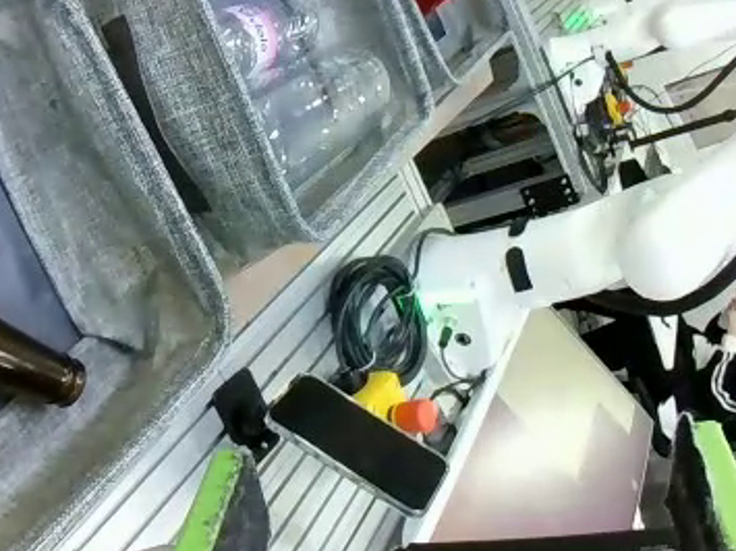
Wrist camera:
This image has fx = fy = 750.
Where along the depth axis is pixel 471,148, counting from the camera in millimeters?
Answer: Roughly 2493 mm.
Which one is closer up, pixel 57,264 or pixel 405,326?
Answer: I'd say pixel 57,264.
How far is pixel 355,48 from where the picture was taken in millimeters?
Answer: The camera is 639 mm from pixel 355,48.
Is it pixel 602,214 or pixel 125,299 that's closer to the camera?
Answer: Pretty sure it's pixel 125,299.
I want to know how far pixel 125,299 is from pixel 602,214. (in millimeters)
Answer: Roughly 647 mm in a straight line.
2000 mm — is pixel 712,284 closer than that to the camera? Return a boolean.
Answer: true
